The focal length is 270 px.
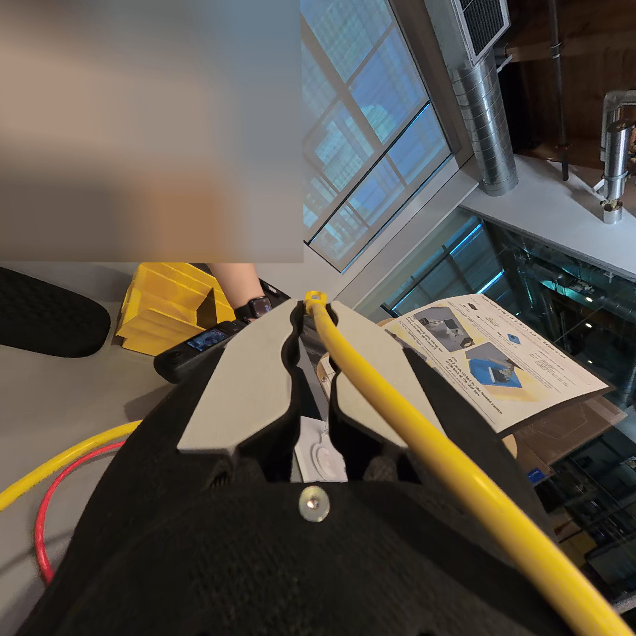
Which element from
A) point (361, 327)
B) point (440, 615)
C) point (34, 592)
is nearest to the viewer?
point (440, 615)

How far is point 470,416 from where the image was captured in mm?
71

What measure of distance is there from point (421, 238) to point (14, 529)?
3.753 metres

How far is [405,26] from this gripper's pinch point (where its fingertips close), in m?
3.489

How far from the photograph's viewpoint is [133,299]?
0.465m

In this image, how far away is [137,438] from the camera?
0.217ft

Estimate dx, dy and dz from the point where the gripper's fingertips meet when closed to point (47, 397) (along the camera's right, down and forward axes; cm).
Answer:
(-32.5, 10.4, 17.8)

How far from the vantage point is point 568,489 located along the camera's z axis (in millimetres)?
4387

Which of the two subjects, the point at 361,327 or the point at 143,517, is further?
the point at 361,327

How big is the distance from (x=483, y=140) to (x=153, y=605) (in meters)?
3.507

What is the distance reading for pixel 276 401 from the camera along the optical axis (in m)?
0.075

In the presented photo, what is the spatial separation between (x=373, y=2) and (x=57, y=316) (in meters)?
3.385

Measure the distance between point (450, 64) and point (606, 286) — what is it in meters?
2.930

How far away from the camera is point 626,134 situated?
168.5 cm

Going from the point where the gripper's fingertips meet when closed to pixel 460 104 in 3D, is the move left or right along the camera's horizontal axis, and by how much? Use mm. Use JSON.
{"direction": "right", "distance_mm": 1290}

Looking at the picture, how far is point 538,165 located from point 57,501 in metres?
4.162

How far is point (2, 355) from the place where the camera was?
0.321m

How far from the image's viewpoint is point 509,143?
2.634 metres

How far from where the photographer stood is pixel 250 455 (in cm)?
6.5

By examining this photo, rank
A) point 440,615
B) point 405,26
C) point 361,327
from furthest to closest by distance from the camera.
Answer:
1. point 405,26
2. point 361,327
3. point 440,615

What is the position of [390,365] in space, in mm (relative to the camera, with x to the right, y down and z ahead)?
(24, 16, 88)

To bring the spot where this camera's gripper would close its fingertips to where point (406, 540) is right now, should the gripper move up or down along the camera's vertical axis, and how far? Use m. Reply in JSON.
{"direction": "down", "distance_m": 0.045}

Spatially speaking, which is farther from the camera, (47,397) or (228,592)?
(47,397)

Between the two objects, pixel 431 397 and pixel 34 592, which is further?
pixel 34 592

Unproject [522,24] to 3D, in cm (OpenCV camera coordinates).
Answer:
(168.8, -242.8, 220.6)

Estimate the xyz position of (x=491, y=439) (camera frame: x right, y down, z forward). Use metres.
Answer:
(0.042, 0.030, 0.065)

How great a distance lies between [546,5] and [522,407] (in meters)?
3.400
